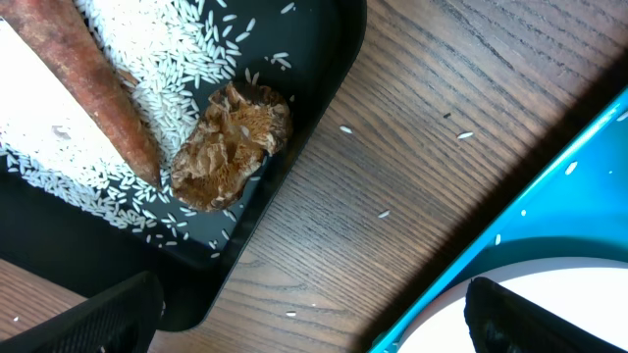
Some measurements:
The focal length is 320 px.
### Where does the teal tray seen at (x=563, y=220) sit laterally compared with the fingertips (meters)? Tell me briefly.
Roughly 0.125 m to the right.

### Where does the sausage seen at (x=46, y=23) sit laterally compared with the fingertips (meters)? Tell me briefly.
Roughly 0.107 m to the left.

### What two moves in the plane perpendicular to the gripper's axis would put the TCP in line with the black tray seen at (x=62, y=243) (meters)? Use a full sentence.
Move the gripper 0.138 m to the left and 0.036 m down.

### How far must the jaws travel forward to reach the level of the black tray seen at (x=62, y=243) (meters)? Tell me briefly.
Close to 0.068 m.

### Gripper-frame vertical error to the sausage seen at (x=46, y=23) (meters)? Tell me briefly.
Move 0.072 m up.

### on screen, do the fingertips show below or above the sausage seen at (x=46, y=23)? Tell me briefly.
In the photo, the fingertips are below the sausage seen at (x=46, y=23).

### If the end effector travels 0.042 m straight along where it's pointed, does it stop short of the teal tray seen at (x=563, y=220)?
yes

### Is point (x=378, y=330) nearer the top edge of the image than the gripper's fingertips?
No.

